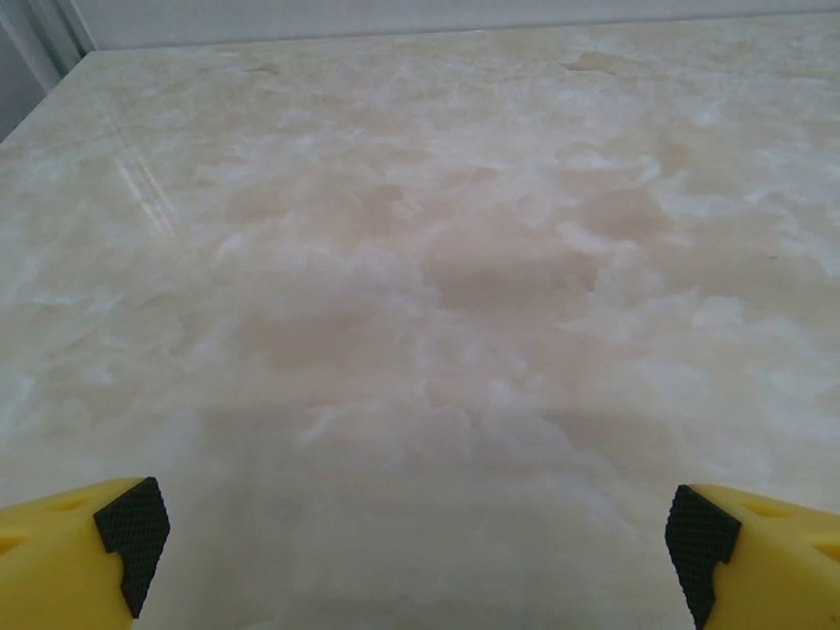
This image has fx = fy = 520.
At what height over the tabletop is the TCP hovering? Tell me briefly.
The tips are 62 millimetres up.
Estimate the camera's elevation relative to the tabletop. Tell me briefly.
The camera is at 156 millimetres.
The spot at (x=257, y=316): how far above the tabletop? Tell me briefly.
Its height is 0 millimetres.
